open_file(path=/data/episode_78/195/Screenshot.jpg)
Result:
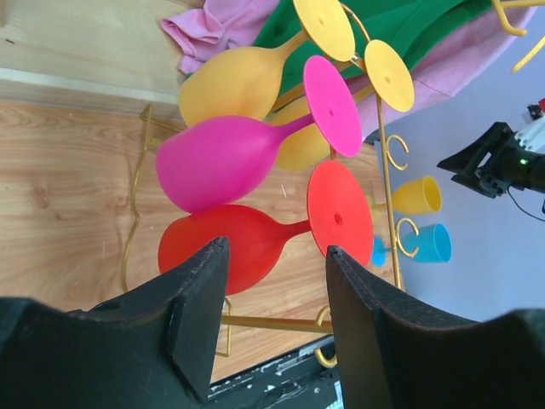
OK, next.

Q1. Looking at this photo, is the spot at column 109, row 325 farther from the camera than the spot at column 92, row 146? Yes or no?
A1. No

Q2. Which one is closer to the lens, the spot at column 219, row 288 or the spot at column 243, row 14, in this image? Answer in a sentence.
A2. Checking the spot at column 219, row 288 against the spot at column 243, row 14, the one with less depth is the spot at column 219, row 288.

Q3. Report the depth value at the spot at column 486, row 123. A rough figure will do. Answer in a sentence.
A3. Measured from the camera, the spot at column 486, row 123 is 0.77 m away.

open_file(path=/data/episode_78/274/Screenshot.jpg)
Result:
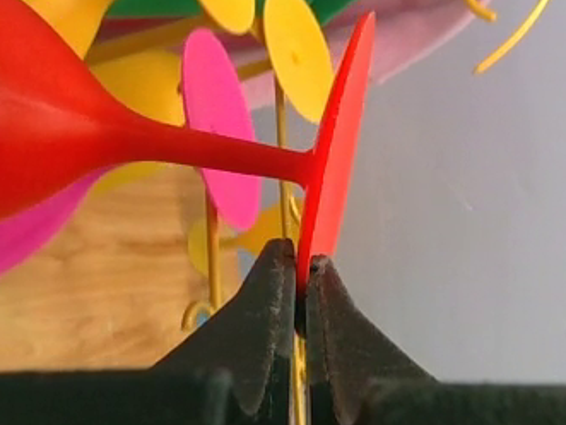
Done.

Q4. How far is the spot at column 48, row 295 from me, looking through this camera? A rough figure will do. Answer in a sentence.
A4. The spot at column 48, row 295 appears at a camera distance of 0.62 m.

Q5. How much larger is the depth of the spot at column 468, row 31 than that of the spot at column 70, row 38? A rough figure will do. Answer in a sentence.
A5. With the spot at column 70, row 38 set to zero depth, the spot at column 468, row 31 sits at 0.59 m.

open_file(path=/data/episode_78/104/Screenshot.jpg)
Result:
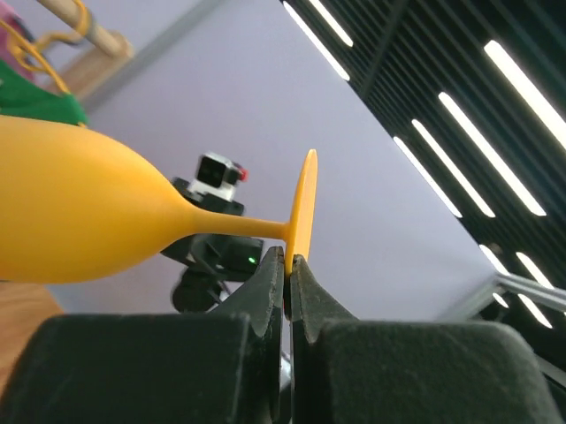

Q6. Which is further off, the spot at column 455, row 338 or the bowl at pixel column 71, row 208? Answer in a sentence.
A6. Between the spot at column 455, row 338 and the bowl at pixel column 71, row 208, the one lying at greater depth is the bowl at pixel column 71, row 208.

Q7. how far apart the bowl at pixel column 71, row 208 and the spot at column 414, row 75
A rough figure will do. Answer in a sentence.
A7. Measured point to point, the bowl at pixel column 71, row 208 and the spot at column 414, row 75 are 3.09 m apart.

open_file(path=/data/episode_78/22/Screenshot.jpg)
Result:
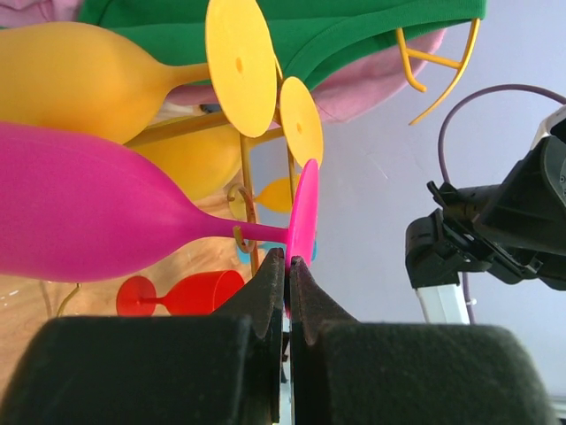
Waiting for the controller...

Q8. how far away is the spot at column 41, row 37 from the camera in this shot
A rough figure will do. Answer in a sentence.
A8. From the lens, the spot at column 41, row 37 is about 0.19 m away.

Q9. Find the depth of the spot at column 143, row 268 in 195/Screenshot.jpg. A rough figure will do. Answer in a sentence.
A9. Measured from the camera, the spot at column 143, row 268 in 195/Screenshot.jpg is 0.46 m away.

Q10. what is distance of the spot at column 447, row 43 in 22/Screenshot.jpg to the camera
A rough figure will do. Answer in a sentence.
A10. The spot at column 447, row 43 in 22/Screenshot.jpg appears at a camera distance of 0.72 m.

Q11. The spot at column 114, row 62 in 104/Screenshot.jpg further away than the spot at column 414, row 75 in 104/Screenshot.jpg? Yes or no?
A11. No

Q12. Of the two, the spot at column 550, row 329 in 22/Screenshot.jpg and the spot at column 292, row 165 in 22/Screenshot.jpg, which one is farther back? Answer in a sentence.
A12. Measured from the camera, the farther of the spot at column 550, row 329 in 22/Screenshot.jpg and the spot at column 292, row 165 in 22/Screenshot.jpg is the spot at column 550, row 329 in 22/Screenshot.jpg.

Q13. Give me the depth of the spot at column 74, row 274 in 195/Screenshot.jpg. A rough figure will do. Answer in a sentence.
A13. From where the picture was taken, the spot at column 74, row 274 in 195/Screenshot.jpg is about 0.40 m away.

